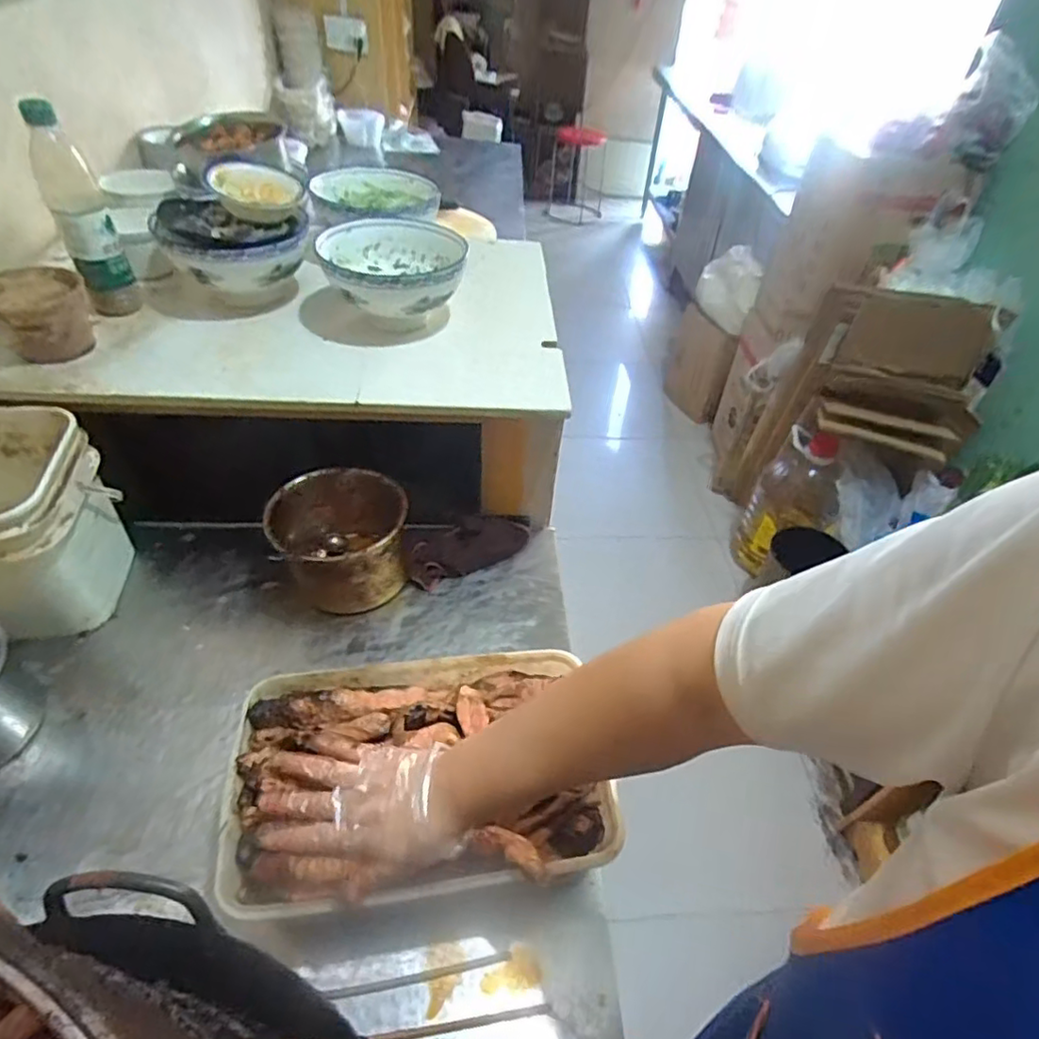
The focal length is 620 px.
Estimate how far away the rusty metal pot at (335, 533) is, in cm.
83.7
